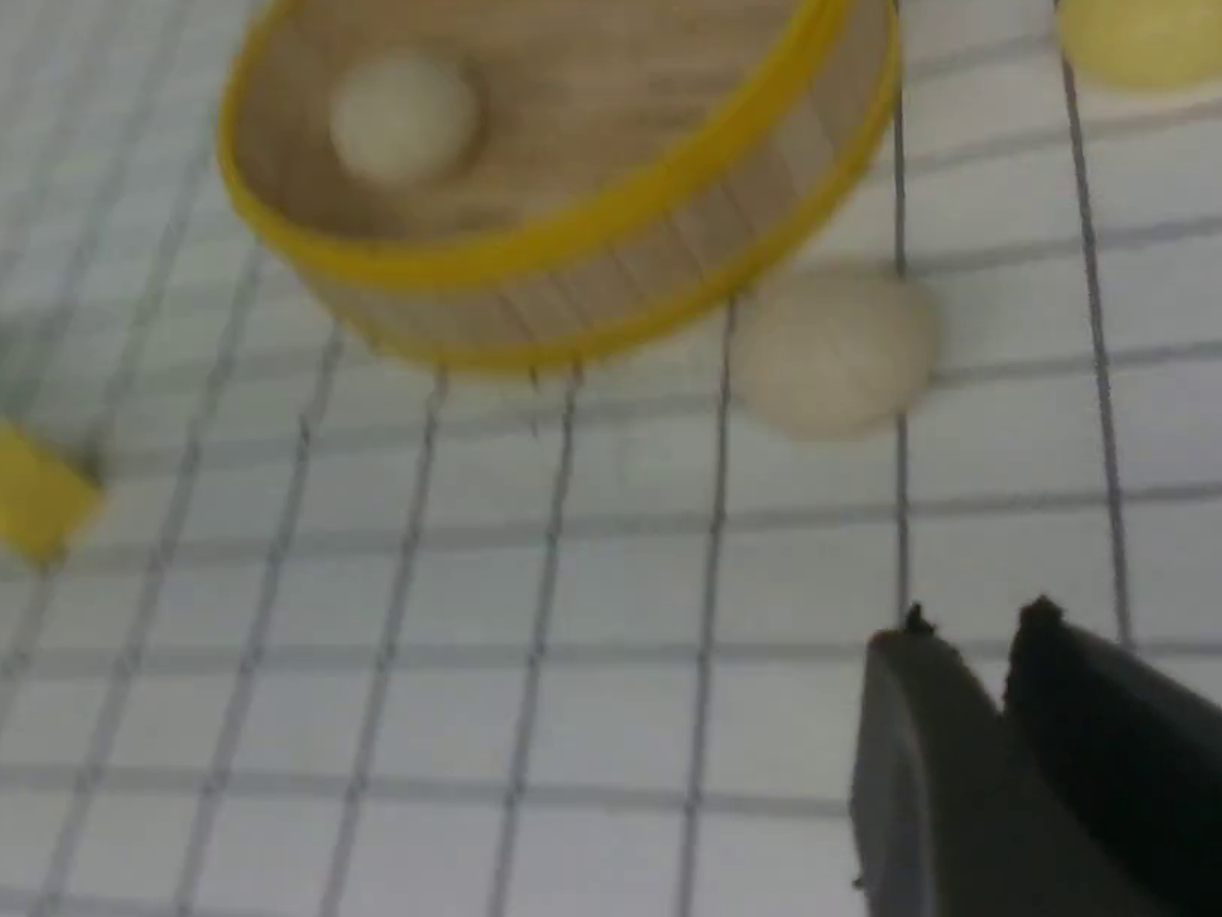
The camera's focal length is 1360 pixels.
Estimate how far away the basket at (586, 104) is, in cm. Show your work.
Real span ≈ 22.4 cm
Edges: (222, 104), (893, 104)
Span in the image = 893 − 222 = 671 px
Distance = focal length × real span / span in the image = 1360 × 22.4 / 671 = 45.4 cm
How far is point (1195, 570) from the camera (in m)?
0.308
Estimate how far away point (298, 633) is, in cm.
42.4
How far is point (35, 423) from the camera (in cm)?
55.1
